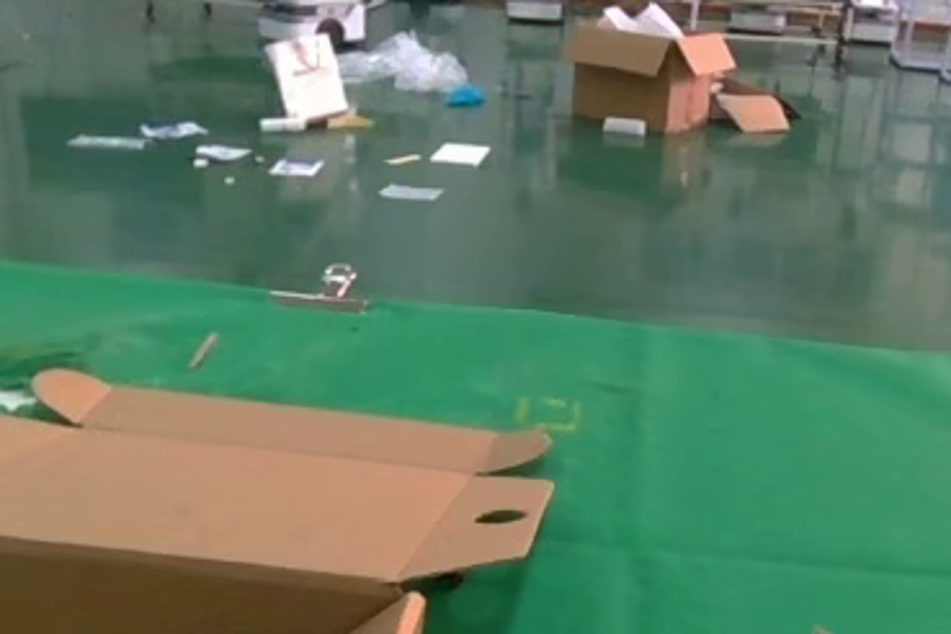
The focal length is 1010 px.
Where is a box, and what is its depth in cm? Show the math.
Pixel: (653, 81)
Endpoints: (576, 74), (709, 85)
Apparent size = √((709 − 576)² + (85 − 74)²) = 133 px
Physical size ≈ 55.8 cm
Distance = focal length × physical size / apparent size = 1010 × 55.8 / 133 = 423.7 cm
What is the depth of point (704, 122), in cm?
433.1
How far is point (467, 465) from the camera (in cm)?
55.7
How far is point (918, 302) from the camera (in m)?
2.840
